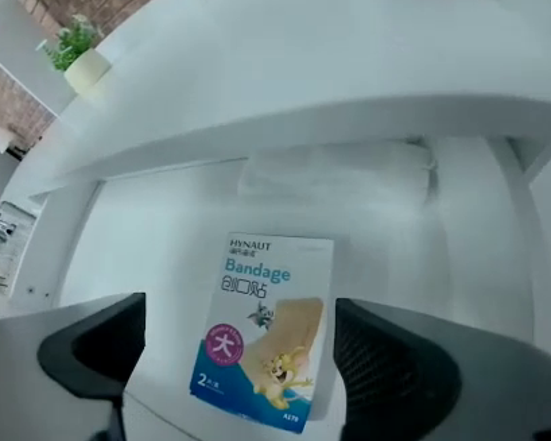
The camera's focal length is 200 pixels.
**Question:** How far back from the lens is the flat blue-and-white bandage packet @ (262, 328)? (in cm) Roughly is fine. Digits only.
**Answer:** 14

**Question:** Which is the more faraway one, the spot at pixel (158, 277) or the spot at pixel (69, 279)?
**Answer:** spot at pixel (69, 279)

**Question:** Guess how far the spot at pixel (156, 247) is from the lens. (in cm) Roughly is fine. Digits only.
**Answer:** 21

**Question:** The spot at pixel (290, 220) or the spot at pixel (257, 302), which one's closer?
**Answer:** spot at pixel (257, 302)

